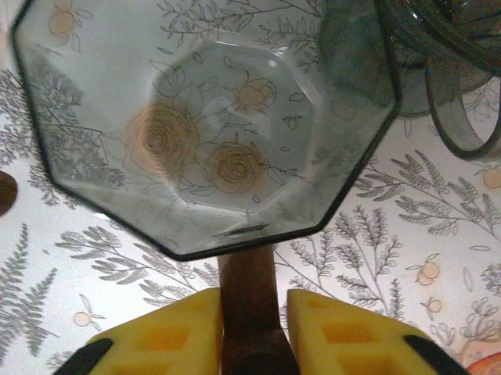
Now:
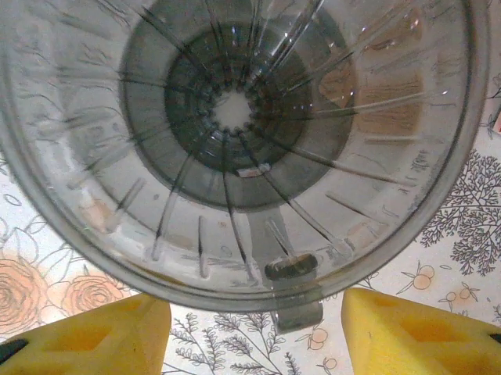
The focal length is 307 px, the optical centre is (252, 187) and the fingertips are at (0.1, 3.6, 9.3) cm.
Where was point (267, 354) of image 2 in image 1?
[375, 274]
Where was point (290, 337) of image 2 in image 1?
[402, 262]
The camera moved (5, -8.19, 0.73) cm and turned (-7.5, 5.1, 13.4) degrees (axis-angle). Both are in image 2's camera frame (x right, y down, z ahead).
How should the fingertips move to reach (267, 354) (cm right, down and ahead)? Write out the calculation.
Match in image 1: (375, 274)
Lens distortion: small
With the camera's turn undone = (375, 274) rotated by (7.5, -5.1, -13.4) degrees = (353, 204)
Parallax in y = 204 − 354 = -150 px
Pixels from centre = 204 − 187 = 17 px
Depth = (focal length × move down − pixels from centre × move ahead) / parallax = (307 × (-8.19) − 17 × 0.73) / (-150) = (-2514.33 − 12.41) / (-150) = -2526.74 / (-150) = 16.8 cm
Right of the camera ≈ 0.8 cm
Down from the camera ≈ 9.3 cm
Offset = (right, down, depth) − fingertips = (0.8, 9.3, 16.8) − (0.1, 3.6, 9.3) = (0.7, 5.7, 7.5) cm
Between the fingers? no
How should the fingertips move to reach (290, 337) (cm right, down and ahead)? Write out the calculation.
Match in image 1: (402, 262)
Lens distortion: small
With the camera's turn undone = (402, 262) rotated by (7.5, -5.1, -13.4) degrees = (376, 187)
Parallax in y = 187 − 337 = -150 px
Pixels from centre = 187 − 187 = 0 px
Depth = (focal length × move down − pixels from centre × move ahead) / parallax = (307 × (-8.19) − 0 × 0.73) / (-150) = (-2514.33 − 0) / (-150) = -2514.33 / (-150) = 16.8 cm
Right of the camera = (x − centre x) × depth / focal length = (290 − 252) × 16.8 / 307 = 2.1 cm
Down from the camera = (y − centre y) × depth / focal length = (337 − 187) × 16.8 / 307 = 8.2 cm
Offset = (right, down, depth) − fingertips = (2.1, 8.2, 16.8) − (0.1, 3.6, 9.3) = (2.0, 4.6, 7.5) cm
Between the fingers? no
